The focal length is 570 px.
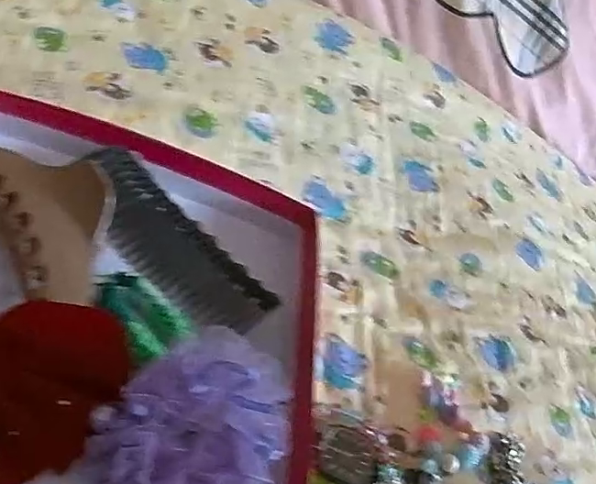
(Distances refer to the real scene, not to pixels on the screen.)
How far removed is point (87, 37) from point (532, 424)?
0.40m

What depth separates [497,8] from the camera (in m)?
0.53

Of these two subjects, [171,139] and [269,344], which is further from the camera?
[171,139]

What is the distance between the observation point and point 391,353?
1.092 ft

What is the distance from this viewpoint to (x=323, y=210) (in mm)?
394

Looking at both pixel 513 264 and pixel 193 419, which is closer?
pixel 193 419

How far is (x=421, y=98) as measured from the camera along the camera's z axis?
51.3 centimetres

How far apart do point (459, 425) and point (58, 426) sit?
0.22m

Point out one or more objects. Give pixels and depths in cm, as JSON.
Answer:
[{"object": "red box", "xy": [303, 357], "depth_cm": 26.5}]

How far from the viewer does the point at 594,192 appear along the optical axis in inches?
25.23

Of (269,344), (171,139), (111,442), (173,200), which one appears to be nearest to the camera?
(111,442)

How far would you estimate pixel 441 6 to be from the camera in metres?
0.52

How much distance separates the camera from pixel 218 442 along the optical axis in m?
0.19

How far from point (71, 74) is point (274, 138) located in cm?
14.7

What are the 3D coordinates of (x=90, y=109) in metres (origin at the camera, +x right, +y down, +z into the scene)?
(-0.125, -0.089, 0.335)

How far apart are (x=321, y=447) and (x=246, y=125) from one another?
0.23 meters

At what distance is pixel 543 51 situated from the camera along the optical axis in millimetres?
566

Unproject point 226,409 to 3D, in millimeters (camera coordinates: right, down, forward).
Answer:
(-26, 60, 196)
